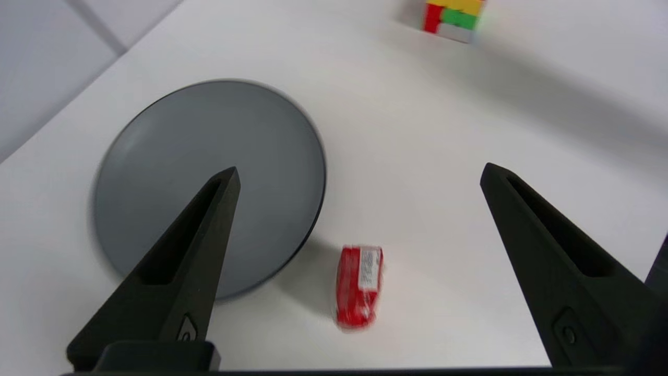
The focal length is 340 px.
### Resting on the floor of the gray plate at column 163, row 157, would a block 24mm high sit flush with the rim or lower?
Nope.

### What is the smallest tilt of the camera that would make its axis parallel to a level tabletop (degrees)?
About 68°.

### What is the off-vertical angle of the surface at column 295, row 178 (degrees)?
About 85°.

